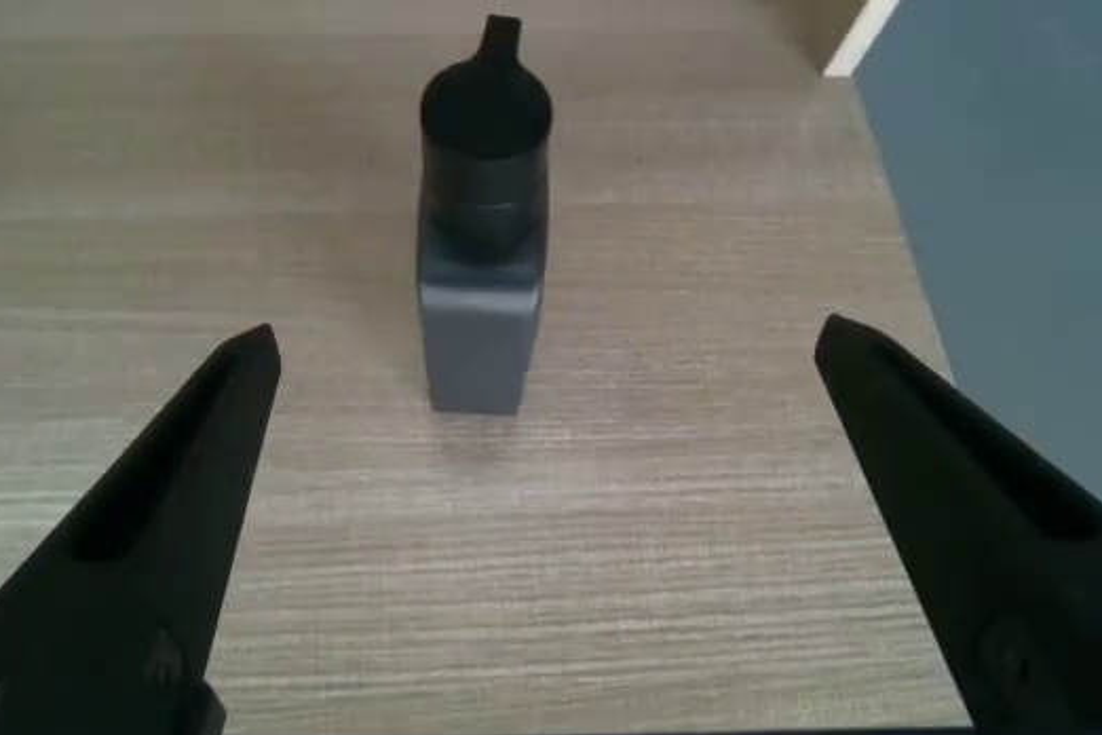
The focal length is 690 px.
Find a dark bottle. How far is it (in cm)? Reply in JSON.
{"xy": [486, 98], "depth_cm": 15.9}
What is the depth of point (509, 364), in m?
0.221
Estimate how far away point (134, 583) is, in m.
0.070
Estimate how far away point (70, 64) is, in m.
0.327
